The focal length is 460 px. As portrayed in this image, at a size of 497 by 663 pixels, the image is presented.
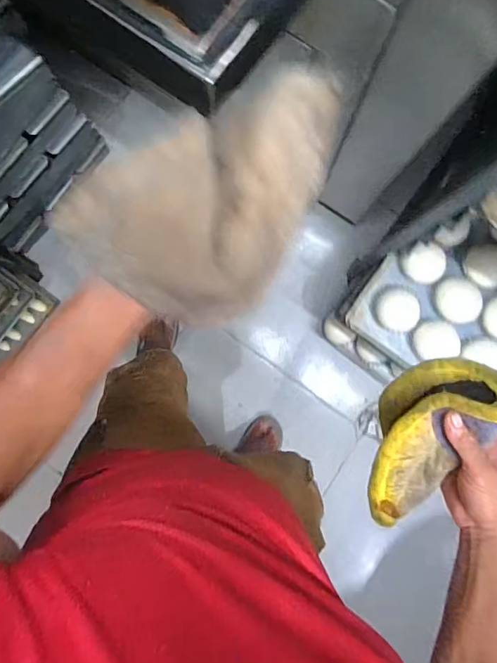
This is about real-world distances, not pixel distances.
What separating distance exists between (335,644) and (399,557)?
107.5cm

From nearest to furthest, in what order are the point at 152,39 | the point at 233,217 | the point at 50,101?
the point at 233,217 < the point at 152,39 < the point at 50,101

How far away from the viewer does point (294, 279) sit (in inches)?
52.48

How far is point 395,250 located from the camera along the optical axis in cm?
96.1

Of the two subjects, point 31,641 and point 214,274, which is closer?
point 31,641

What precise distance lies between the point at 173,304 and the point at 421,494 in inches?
13.04

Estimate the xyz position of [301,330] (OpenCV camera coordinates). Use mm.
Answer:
(153, -11, 1344)

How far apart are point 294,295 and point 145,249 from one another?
102.4 cm

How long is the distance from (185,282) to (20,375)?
0.142m

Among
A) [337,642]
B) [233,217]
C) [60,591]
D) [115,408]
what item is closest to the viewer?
[60,591]

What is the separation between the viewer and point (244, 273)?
13.66 inches

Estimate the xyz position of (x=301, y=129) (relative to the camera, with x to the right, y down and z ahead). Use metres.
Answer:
(0.039, -0.149, 0.320)

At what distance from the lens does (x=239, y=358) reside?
4.371 ft

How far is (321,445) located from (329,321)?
1.144 ft

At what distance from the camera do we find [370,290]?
974mm

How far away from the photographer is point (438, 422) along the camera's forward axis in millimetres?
471

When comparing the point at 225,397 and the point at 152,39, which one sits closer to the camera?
the point at 152,39

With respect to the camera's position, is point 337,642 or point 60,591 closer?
point 60,591

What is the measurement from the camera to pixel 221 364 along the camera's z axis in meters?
1.329

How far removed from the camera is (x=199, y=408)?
132.9 centimetres

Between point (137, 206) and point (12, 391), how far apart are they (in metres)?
0.166

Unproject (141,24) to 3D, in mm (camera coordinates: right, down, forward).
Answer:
(-102, -293, 405)

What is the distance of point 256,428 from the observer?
4.300 ft
